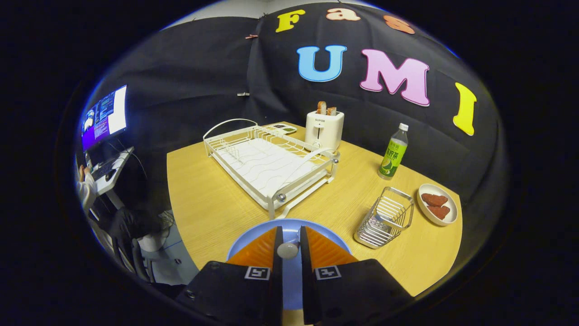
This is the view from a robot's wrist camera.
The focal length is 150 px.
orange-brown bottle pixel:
Not in frame.
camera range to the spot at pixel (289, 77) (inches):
30
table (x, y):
(212, 204)
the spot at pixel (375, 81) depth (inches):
19
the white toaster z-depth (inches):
19
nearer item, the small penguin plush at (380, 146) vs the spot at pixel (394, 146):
Not visible.
